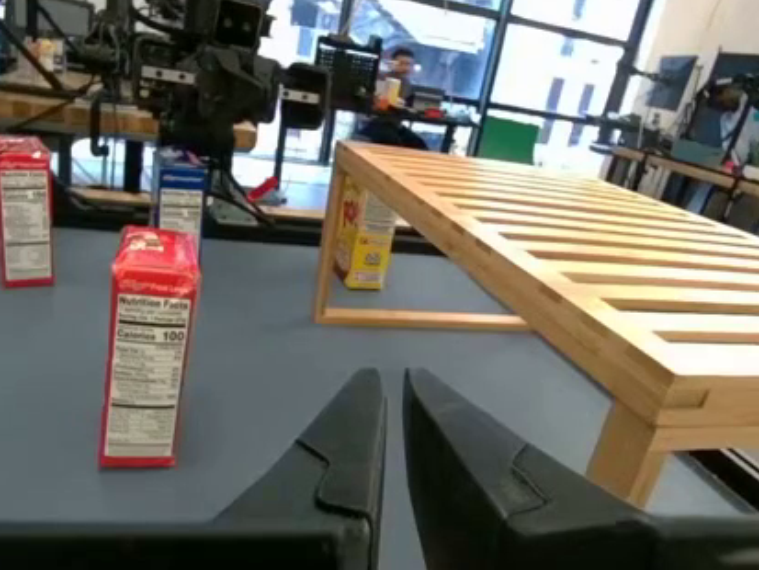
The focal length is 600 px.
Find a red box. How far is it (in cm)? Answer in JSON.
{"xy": [157, 263], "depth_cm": 28.7}
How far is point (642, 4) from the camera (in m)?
4.07
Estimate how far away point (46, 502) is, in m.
0.28
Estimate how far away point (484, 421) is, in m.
0.08
